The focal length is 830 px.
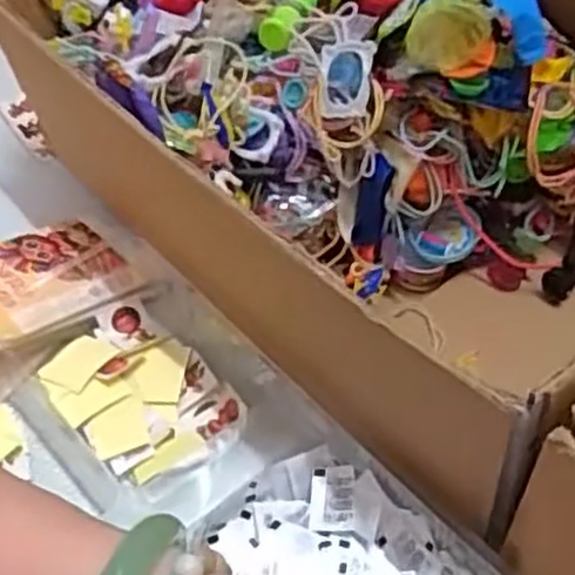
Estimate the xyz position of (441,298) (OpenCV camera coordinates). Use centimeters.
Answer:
(9.8, 0.7, 52.6)

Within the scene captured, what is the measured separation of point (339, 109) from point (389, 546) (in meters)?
0.238

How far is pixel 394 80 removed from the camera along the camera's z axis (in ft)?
1.549

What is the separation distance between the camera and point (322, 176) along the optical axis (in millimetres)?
502

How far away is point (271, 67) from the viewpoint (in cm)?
50.4

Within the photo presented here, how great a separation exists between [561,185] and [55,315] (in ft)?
1.027

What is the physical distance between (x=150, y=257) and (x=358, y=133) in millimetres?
176

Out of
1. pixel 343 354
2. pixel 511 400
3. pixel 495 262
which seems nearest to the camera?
pixel 511 400

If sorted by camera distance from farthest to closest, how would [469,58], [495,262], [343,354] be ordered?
[495,262]
[469,58]
[343,354]

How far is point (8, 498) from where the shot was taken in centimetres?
29.1

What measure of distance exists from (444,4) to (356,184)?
109mm

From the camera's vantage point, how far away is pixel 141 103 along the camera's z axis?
0.451 metres

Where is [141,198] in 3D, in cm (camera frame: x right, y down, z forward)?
(-8.2, -5.0, 47.6)

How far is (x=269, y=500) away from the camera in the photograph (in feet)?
1.379

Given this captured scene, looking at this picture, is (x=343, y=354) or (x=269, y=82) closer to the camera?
(x=343, y=354)

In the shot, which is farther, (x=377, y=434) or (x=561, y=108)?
(x=561, y=108)

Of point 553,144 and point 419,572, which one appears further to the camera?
point 553,144

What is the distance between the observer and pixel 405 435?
0.383 m

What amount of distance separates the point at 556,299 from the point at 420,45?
169 mm

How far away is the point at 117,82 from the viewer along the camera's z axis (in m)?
0.454

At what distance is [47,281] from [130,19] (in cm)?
17.3

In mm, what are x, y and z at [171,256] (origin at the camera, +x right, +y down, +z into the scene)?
(-66, -18, 483)

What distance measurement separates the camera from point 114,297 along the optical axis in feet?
1.726
